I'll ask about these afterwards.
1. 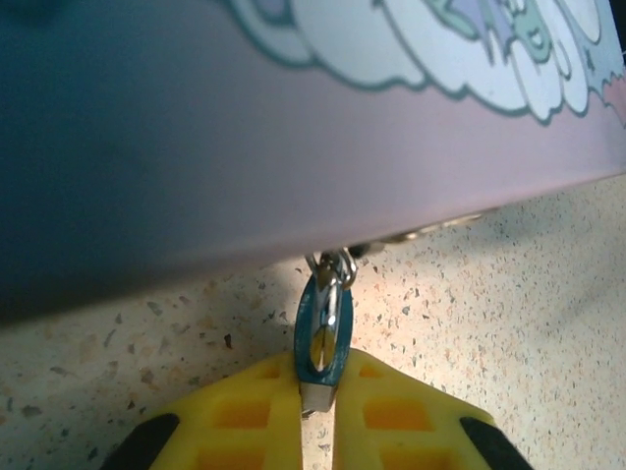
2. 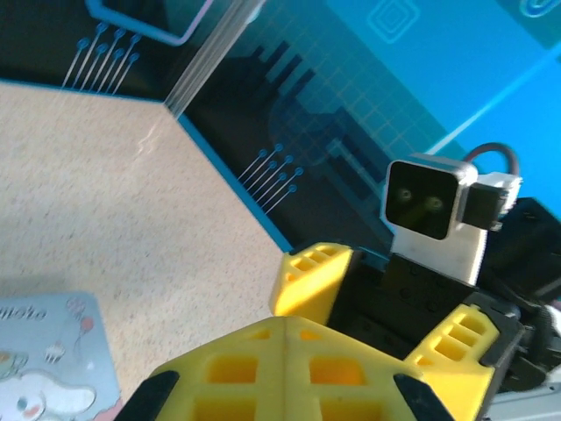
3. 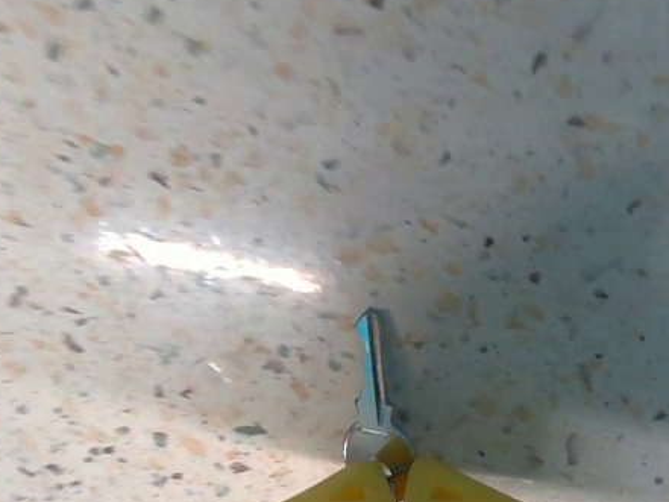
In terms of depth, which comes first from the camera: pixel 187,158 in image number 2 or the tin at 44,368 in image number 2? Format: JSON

{"value": "tin at 44,368 in image number 2"}

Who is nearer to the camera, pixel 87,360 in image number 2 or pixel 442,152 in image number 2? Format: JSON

{"value": "pixel 87,360 in image number 2"}

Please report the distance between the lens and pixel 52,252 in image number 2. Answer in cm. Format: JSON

{"value_cm": 40.1}

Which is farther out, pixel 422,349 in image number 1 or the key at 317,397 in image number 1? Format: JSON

{"value": "pixel 422,349 in image number 1"}

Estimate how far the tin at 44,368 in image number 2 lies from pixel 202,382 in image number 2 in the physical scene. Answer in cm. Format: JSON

{"value_cm": 27.3}

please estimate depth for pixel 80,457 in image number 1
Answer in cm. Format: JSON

{"value_cm": 7.2}

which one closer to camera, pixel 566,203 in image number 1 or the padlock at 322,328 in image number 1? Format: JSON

{"value": "padlock at 322,328 in image number 1"}

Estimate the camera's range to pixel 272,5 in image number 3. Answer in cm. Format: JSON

{"value_cm": 7.9}

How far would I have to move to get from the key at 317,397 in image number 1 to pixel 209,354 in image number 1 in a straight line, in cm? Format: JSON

{"value_cm": 2.9}

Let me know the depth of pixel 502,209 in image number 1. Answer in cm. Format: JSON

{"value_cm": 20.7}

